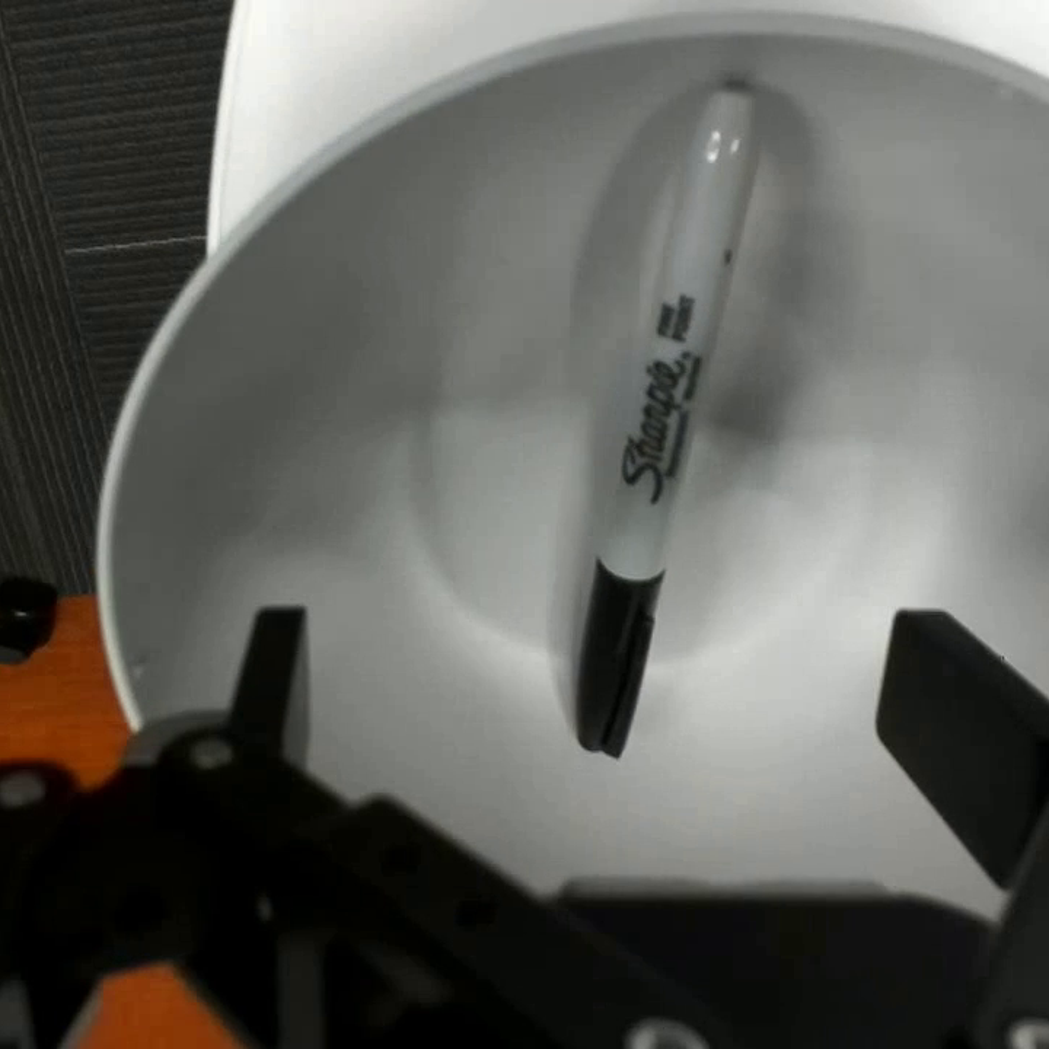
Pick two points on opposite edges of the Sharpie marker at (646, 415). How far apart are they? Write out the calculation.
True size ≈ 1.4 cm
Edge pixels: (615, 408), (689, 425)
Size in pixels = √((689 − 615)² + (425 − 408)²) = 76 px
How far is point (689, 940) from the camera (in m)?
0.090
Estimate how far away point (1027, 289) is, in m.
0.170
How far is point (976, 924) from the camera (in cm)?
9.2
